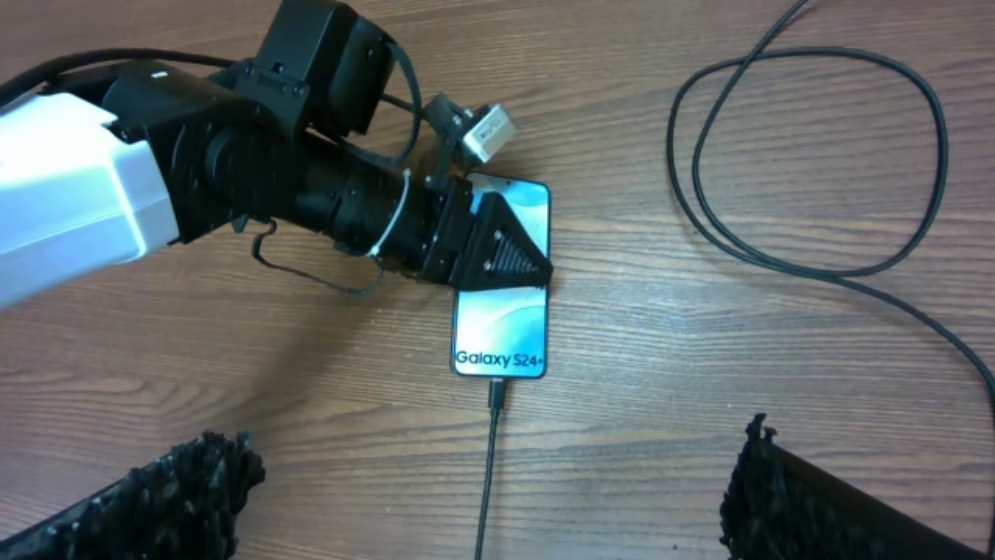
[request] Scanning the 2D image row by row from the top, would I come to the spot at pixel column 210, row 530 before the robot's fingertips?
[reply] no
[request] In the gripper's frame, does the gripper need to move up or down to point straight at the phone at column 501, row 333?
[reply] down
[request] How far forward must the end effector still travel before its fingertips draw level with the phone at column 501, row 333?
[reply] approximately 0.275 meters
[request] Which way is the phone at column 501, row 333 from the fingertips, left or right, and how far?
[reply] right: 0.005 meters
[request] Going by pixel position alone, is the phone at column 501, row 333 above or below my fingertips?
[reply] above
